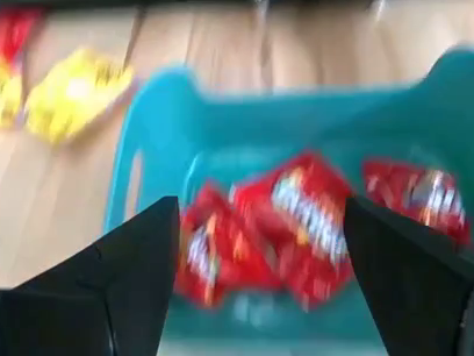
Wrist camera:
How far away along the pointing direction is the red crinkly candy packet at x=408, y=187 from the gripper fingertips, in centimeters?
9.2 centimeters.
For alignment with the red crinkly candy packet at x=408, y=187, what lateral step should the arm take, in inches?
Right by 3.4 inches.
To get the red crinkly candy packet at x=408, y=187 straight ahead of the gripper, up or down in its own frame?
Down.
